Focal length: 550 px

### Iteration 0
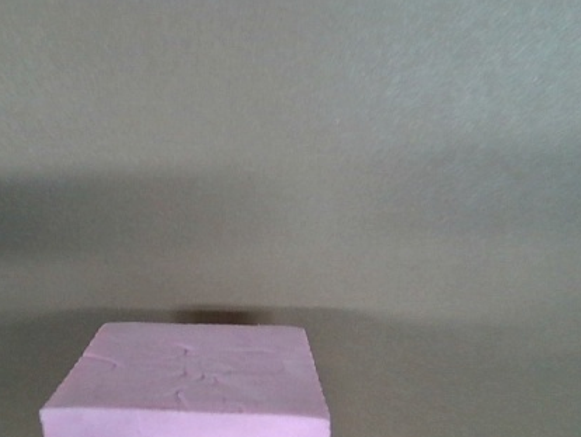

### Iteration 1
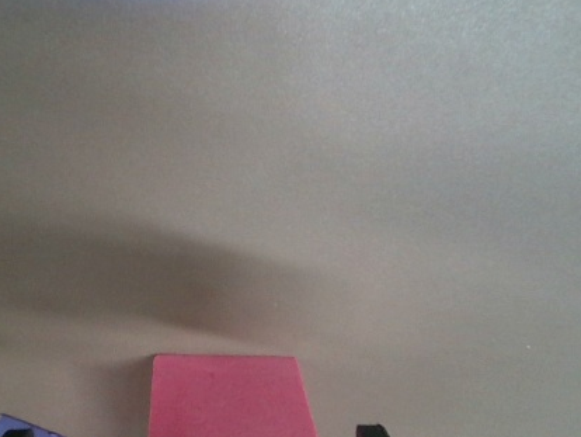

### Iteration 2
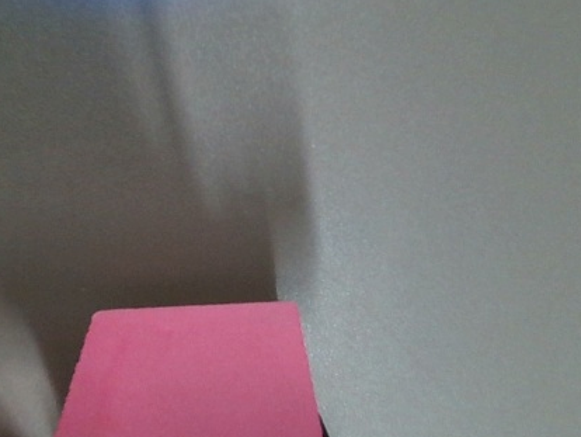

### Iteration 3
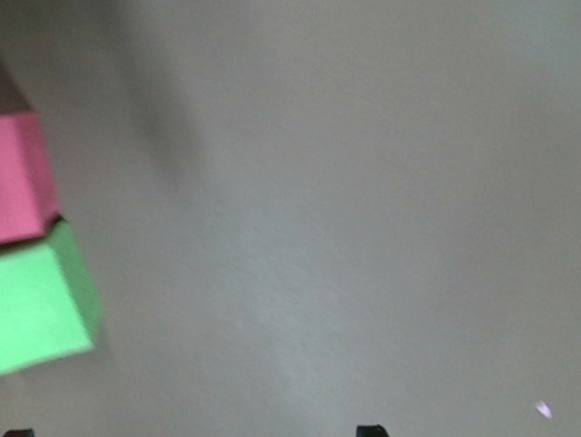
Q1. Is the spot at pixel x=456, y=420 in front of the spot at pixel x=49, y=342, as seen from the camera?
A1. no

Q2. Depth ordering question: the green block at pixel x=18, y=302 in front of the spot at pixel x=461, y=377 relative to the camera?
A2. yes

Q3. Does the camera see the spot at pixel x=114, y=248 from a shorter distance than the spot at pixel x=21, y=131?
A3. no

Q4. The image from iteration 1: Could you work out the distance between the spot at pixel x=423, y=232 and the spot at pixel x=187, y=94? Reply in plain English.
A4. It comes to 10.0cm.

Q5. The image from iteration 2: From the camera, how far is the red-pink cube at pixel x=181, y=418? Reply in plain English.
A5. I'd say 12.0cm.

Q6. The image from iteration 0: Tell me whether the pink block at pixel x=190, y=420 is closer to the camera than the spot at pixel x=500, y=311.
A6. yes

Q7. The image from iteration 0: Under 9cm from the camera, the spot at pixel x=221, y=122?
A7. no

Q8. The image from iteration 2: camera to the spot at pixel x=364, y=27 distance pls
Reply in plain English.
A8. It's 15.8cm away.

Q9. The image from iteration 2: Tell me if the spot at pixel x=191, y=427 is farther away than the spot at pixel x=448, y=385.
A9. no

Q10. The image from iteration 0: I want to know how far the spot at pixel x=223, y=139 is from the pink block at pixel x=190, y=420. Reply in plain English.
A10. I'd say 10.7cm.

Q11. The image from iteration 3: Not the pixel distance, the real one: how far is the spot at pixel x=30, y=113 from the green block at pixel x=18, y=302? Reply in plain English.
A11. It comes to 10.9cm.

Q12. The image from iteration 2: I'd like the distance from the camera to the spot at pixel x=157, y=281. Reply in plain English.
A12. Estimated at 16.5cm.

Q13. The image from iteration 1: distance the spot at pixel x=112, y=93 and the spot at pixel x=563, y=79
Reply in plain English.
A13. ~14.9cm

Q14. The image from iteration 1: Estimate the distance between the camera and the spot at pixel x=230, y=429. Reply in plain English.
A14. The depth is 18.6cm.

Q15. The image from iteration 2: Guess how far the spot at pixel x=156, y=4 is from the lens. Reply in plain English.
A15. About 14.4cm.

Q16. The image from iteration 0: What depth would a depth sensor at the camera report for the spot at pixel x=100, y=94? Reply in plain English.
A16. Around 18.9cm.

